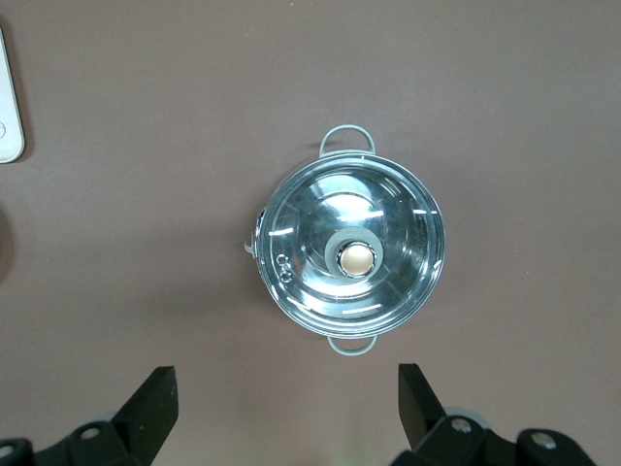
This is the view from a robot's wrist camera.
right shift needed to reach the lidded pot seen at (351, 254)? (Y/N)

Y

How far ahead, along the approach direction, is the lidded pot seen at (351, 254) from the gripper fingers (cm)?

approx. 26.8 cm

